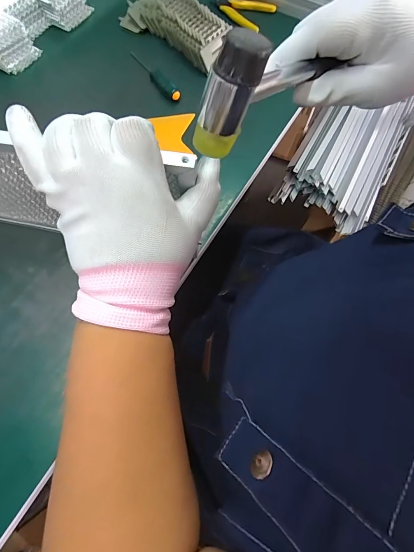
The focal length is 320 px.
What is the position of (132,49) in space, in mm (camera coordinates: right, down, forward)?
(-129, -391, 503)

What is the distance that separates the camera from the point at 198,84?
0.488 meters

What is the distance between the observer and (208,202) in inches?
8.47

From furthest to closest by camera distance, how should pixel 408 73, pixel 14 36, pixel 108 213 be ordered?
1. pixel 14 36
2. pixel 408 73
3. pixel 108 213

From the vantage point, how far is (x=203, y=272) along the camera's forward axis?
1.701 ft

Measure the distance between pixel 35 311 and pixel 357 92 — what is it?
1.219 ft

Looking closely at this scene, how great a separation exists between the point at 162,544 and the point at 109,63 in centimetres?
60.0

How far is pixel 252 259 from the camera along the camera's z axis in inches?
19.68

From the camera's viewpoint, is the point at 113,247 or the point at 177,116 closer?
the point at 113,247

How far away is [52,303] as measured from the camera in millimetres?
363

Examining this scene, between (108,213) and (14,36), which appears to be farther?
(14,36)

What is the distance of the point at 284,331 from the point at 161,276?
96 mm

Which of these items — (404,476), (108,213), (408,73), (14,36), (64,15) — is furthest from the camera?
(64,15)

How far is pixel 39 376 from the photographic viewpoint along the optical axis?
13.53 inches

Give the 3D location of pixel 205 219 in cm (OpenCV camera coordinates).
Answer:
(-0.1, -4.0, 21.9)

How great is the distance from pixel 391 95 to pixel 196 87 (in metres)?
0.352

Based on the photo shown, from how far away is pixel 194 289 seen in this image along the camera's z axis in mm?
505

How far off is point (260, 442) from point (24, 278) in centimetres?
31.8

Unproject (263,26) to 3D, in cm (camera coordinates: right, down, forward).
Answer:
(10.8, -47.5, 55.9)

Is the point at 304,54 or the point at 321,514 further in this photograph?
the point at 304,54

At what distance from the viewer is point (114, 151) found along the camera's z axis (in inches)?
6.89

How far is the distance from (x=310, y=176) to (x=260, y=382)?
0.480 metres

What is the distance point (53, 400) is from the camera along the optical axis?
0.337 metres
